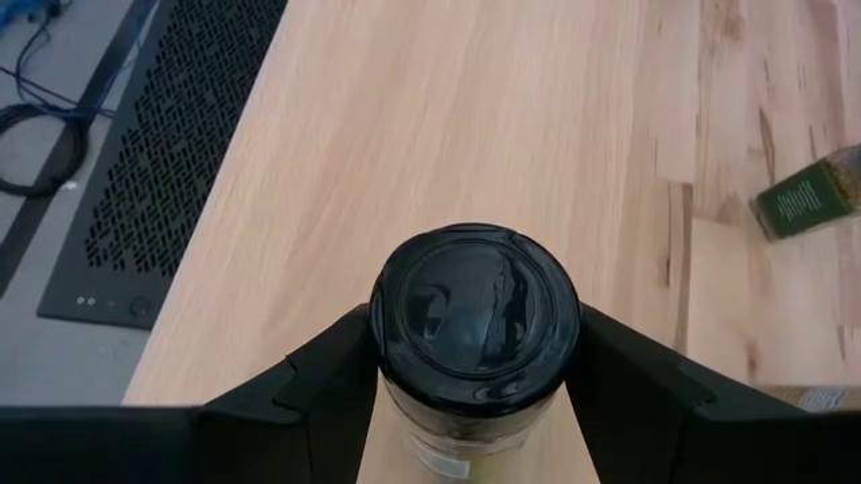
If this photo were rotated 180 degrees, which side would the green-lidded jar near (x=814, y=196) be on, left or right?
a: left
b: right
a
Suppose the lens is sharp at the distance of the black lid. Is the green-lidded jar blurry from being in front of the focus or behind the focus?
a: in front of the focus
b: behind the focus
b
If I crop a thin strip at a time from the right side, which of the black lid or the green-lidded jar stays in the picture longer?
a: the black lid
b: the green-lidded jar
a
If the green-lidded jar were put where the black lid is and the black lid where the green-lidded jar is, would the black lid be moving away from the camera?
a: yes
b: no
a
